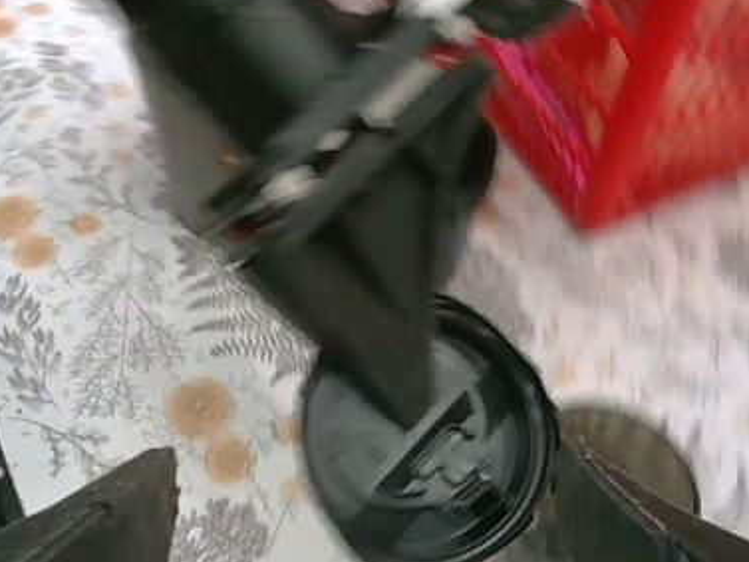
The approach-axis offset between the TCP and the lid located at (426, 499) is 5.1 centimeters.
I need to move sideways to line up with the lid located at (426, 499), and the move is 1.9 centimeters to the right.
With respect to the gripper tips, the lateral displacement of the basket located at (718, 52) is 18.1 centimeters to the right.
